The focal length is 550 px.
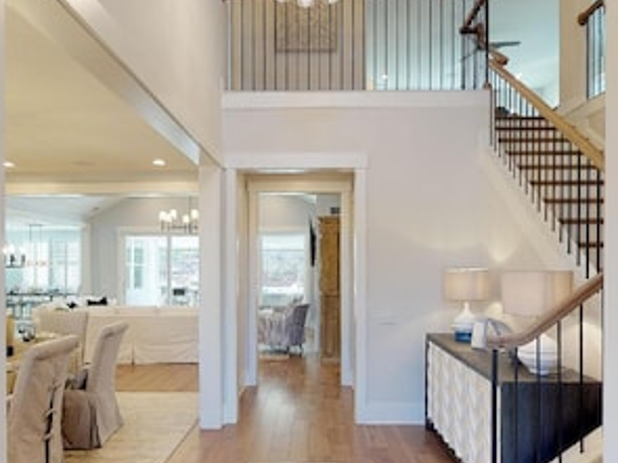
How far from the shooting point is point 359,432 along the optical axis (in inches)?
189

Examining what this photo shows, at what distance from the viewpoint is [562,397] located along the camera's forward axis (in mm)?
3039

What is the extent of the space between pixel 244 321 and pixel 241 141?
7.04 feet

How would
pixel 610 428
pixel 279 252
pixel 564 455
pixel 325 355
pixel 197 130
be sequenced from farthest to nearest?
pixel 279 252 > pixel 325 355 > pixel 197 130 > pixel 564 455 > pixel 610 428

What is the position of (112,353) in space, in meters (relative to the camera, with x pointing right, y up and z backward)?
(-1.68, -1.04, -4.58)

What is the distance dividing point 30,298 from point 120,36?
11.4 meters

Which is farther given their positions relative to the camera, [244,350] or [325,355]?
[325,355]

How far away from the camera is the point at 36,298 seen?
40.3 ft

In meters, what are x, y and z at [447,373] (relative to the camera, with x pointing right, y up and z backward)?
(1.06, -1.11, -4.16)

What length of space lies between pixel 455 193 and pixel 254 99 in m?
2.11

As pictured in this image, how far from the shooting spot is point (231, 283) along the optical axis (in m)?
5.16

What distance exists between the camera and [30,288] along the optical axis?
13259mm

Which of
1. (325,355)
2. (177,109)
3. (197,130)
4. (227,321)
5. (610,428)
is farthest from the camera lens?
(325,355)

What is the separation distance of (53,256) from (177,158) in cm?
923

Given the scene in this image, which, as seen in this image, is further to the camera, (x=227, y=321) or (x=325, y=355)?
(x=325, y=355)

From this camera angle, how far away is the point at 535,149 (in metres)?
5.45

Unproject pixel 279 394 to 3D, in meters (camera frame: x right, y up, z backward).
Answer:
(-0.35, -1.91, -6.24)

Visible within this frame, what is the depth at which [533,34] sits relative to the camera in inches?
402

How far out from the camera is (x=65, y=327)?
6275 mm

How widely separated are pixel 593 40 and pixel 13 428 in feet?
20.7

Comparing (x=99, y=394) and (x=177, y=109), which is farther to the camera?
(x=99, y=394)

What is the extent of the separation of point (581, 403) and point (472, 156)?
277 cm

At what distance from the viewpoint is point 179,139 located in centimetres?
412
